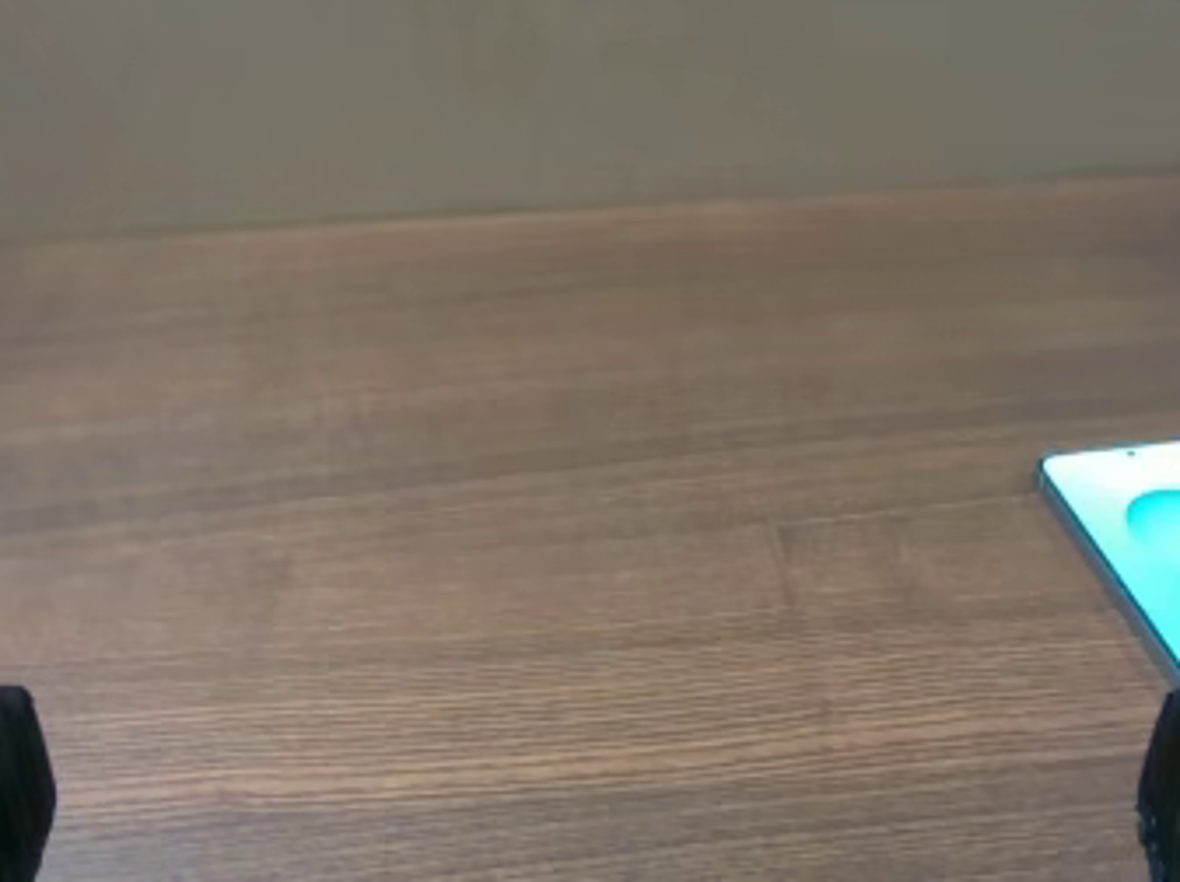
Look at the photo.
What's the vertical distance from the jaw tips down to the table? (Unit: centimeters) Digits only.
17.1
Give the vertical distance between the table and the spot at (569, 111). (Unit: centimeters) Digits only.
5.4
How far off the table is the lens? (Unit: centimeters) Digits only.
24.8
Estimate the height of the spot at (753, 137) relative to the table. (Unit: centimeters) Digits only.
3.3
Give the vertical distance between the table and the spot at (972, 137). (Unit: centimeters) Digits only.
2.5
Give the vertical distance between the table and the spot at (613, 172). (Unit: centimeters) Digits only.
1.8
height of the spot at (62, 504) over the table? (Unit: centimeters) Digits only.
0.0
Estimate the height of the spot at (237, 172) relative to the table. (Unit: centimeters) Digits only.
3.2
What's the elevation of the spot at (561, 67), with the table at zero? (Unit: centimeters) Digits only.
7.7
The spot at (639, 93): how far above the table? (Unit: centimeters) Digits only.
6.1
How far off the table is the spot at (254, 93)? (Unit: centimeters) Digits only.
7.4
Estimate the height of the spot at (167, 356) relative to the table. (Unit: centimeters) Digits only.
0.0
